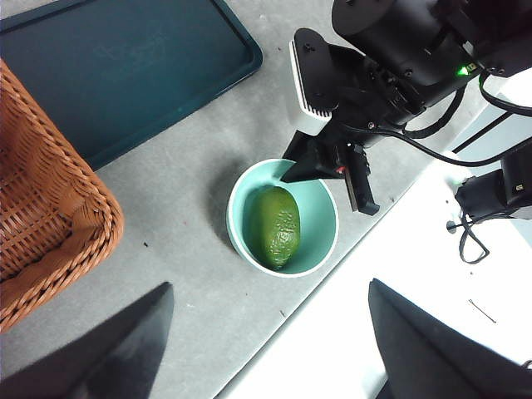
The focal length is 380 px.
- Would you need to slide right to line up with the bowl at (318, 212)? Return a boolean.
- true
- sideways move needed to align with the wicker basket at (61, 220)? In m, please. Round it.
- That's 0.19 m to the left.
